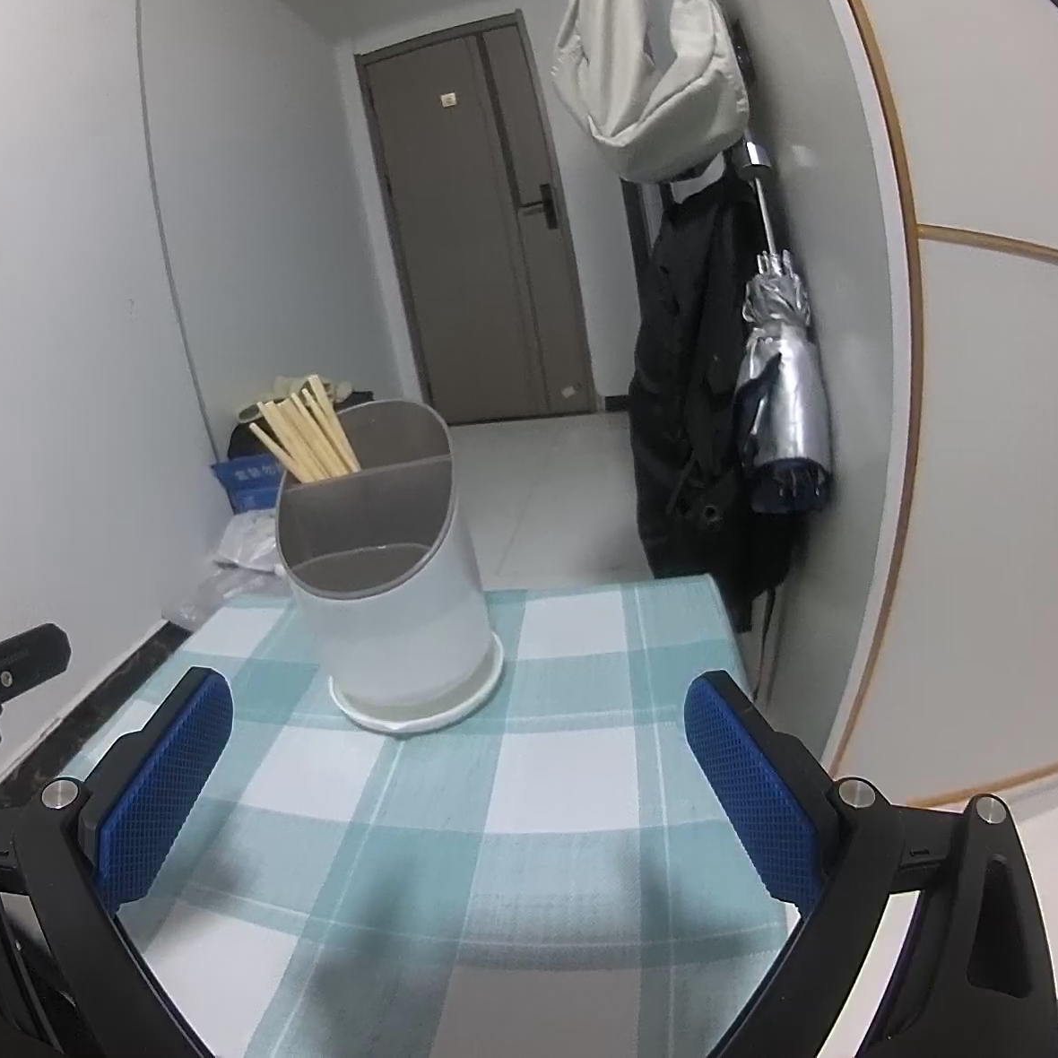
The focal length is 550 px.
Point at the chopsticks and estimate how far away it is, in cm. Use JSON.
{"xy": [309, 440], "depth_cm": 33.4}
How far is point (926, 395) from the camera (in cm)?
25.3
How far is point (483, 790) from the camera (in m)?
0.260
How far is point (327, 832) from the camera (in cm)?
24.6
